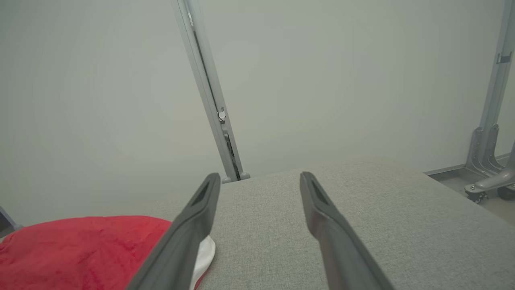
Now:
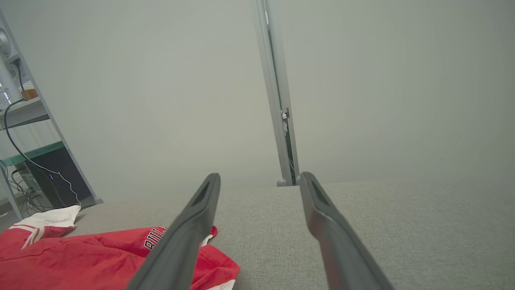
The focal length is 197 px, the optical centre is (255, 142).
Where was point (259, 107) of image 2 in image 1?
[194, 108]
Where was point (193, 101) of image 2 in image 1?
[120, 107]
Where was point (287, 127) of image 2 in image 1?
[225, 126]
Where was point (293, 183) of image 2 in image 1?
[238, 179]
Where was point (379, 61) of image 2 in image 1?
[299, 60]
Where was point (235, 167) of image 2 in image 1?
[177, 172]
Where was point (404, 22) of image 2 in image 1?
[315, 25]
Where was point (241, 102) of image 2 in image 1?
[174, 105]
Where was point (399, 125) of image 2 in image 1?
[321, 116]
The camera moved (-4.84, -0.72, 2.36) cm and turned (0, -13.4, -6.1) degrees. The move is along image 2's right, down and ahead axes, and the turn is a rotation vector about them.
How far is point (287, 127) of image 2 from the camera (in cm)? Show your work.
Match in image 1: (225, 126)
Lens distortion: small
Without the rotation = (225, 126) rotated by (0, 13.4, 6.1) degrees = (273, 125)
Parallax in x = 273 - 287 = -14 px
Pixels from centre = 273 - 255 = 18 px
Depth = (focal length · move right - pixels from centre · move ahead) / parallax = (197 · (-4.84) - 18 · 2.36) / (-14) = (-953.48 - 42.48) / (-14) = -995.96 / (-14) = 71.1 cm
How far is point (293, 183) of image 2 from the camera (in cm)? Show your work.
Match in image 1: (238, 179)
Lens distortion: small
Without the rotation = (238, 179) rotated by (0, 13.4, 6.1) degrees = (280, 180)
Parallax in x = 280 - 293 = -13 px
Pixels from centre = 280 - 255 = 25 px
Depth = (focal length · move right - pixels from centre · move ahead) / parallax = (197 · (-4.84) - 25 · 2.36) / (-13) = (-953.48 - 59) / (-13) = -1012.48 / (-13) = 77.9 cm
